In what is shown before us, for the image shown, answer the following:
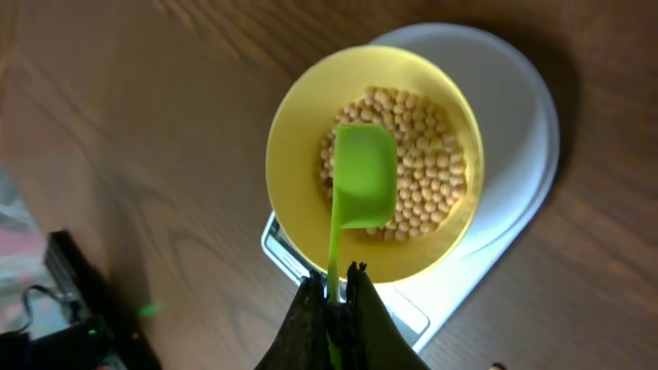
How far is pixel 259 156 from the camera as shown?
0.31 m

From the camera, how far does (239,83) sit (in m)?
0.32

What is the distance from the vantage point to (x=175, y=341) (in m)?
0.39

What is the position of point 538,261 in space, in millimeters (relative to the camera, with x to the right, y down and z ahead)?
(128, 47, 199)

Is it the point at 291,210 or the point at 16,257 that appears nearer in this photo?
the point at 291,210

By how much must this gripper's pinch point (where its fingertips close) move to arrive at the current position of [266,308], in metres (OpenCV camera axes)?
(-0.055, 0.083, 0.218)

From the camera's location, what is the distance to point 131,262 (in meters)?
0.43

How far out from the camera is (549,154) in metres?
0.17

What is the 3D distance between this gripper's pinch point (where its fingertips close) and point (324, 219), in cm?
11.6

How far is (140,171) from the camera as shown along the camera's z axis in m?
0.41

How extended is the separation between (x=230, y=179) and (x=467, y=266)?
229 mm

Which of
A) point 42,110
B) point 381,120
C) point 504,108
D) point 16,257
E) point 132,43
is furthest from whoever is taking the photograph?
point 16,257

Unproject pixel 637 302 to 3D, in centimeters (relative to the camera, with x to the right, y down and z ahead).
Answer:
(16.6, 6.4, 17.7)

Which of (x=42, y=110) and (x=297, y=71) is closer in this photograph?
(x=297, y=71)

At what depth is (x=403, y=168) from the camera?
19.1 cm

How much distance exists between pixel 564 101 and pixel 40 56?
73.9cm

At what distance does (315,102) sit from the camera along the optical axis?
0.20m

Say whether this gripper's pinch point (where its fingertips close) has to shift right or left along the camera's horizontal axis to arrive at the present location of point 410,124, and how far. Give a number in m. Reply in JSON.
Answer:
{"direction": "right", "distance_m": 0.049}

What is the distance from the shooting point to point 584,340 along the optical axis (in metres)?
0.19

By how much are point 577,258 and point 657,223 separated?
0.04 meters

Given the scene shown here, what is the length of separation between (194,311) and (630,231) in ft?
1.25

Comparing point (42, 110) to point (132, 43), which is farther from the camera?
point (42, 110)

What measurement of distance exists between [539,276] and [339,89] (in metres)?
0.16

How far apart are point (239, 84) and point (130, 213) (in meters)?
0.24

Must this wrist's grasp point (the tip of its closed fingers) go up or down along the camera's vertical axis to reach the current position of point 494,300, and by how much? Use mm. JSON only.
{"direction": "down", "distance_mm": 40}

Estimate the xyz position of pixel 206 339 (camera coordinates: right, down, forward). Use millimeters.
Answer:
(-130, 170, 360)

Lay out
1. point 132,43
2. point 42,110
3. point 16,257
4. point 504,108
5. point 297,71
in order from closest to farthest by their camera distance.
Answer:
point 504,108
point 297,71
point 132,43
point 42,110
point 16,257
